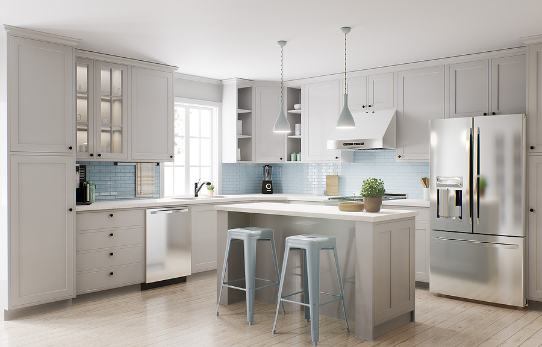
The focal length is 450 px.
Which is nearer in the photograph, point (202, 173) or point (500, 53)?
point (500, 53)

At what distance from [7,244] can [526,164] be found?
4614 millimetres

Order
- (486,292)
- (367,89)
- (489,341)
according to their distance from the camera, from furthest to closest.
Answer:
1. (367,89)
2. (486,292)
3. (489,341)

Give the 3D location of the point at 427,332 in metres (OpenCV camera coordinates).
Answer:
(1.21, 1.22, 3.45)

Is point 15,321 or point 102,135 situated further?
point 102,135

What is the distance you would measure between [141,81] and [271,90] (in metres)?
1.90

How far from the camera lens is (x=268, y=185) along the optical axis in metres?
6.51

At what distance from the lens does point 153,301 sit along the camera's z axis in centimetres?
434

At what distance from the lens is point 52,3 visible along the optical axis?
3268 mm

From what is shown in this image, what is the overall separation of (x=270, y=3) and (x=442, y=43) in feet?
6.29

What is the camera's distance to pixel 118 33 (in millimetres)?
3979

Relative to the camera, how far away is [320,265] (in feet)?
12.5

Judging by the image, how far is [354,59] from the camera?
4.89 metres

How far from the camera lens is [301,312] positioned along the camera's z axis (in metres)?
3.96

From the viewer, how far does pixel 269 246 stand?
13.8ft

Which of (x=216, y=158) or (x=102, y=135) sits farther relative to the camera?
(x=216, y=158)

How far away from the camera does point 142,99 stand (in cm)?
498

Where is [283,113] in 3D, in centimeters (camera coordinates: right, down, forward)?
(11, -55, 411)

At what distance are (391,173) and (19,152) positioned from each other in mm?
4063

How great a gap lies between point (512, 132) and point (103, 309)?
4.04 m

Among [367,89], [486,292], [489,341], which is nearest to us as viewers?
[489,341]

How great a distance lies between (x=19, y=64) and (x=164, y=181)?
2.20 meters

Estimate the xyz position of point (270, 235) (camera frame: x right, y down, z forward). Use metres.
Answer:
(-0.01, 0.53, 3.84)
